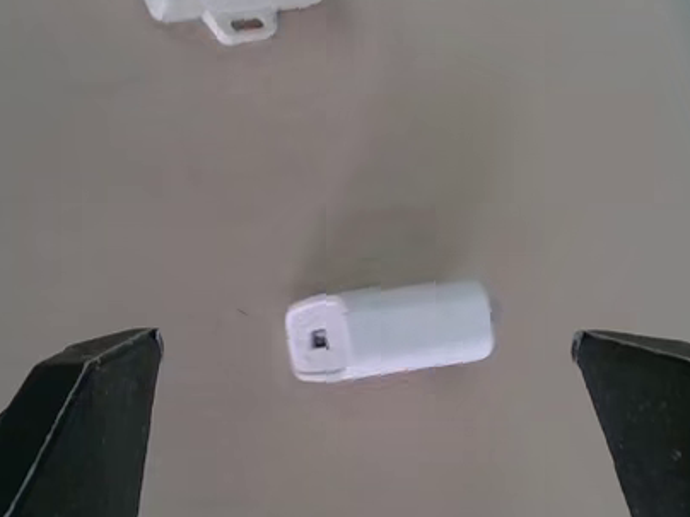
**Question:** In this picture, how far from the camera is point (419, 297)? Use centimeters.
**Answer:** 19.6 centimeters

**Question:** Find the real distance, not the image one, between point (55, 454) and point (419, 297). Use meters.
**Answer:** 0.141 meters

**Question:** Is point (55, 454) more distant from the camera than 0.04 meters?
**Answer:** yes

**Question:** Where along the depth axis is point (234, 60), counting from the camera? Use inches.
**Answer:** 8.4 inches

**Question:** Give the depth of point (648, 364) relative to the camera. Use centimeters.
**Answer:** 8.5 centimeters

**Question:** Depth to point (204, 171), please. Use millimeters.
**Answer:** 203 millimeters

